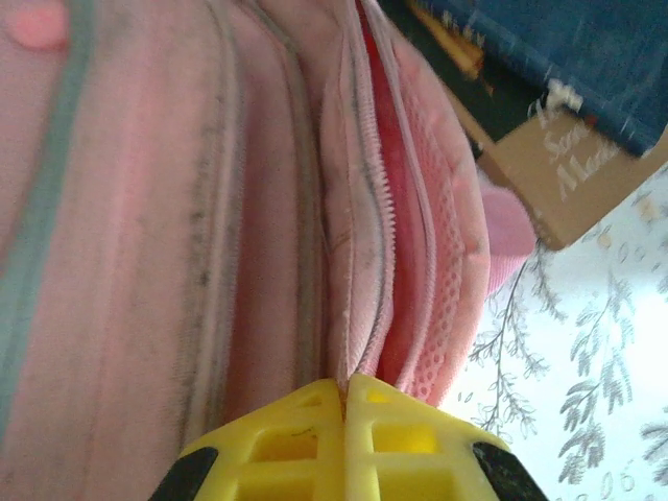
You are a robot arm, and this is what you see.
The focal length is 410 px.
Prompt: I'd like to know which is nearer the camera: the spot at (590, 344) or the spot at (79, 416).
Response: the spot at (79, 416)

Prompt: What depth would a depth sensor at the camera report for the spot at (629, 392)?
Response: 19.8 centimetres

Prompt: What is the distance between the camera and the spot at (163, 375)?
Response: 11.3 centimetres

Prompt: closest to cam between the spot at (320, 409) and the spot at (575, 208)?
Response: the spot at (320, 409)

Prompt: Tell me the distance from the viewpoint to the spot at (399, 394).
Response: 8.2 centimetres

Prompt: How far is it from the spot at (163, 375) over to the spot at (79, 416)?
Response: 2.5 centimetres

